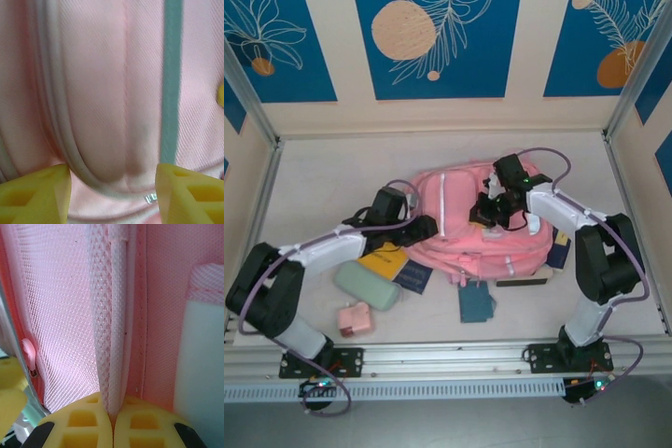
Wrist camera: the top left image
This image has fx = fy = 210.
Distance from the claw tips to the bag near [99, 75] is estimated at 4.5 cm.
